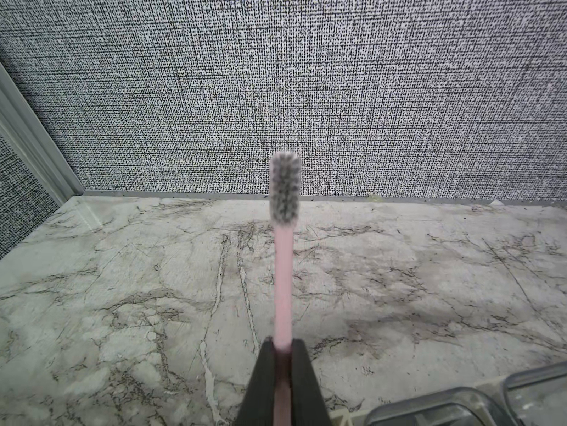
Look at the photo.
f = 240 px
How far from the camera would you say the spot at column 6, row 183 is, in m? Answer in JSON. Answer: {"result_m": 0.394}
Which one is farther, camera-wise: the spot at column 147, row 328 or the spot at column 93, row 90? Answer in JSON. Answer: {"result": "spot at column 93, row 90"}
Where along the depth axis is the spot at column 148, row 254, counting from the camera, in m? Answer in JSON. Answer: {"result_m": 0.339}
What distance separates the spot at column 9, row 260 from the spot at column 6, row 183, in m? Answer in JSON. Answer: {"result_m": 0.143}
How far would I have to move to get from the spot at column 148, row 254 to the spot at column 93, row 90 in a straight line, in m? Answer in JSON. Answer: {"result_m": 0.281}
